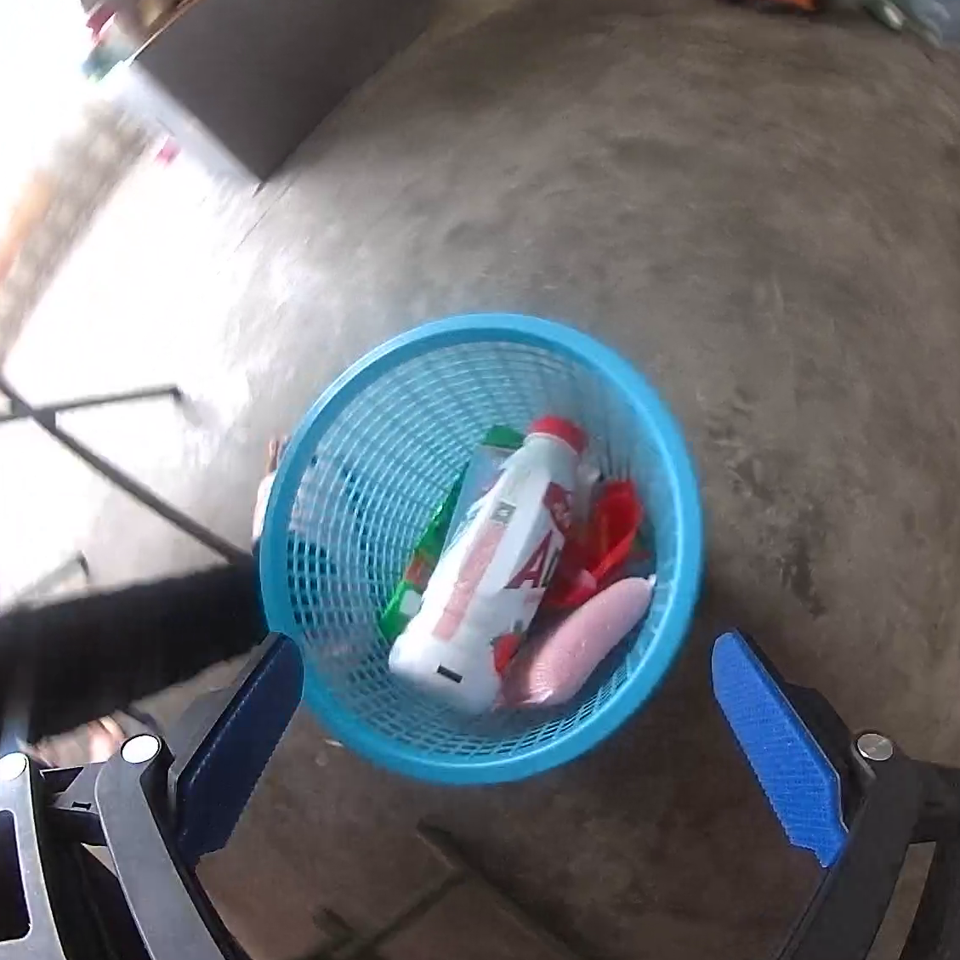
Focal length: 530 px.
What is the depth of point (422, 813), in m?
0.473
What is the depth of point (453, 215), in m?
0.640
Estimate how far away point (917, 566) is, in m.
0.376
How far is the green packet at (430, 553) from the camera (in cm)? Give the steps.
Physical size: about 18.5 cm
Endpoints: (381, 633), (509, 428)
Size in the image = sqrt((509 - 381)^2 + (633 - 428)^2) = 242 px
Depth = focal length * physical size / size in the image = 530 * 18.5 / 242 = 40.5 cm
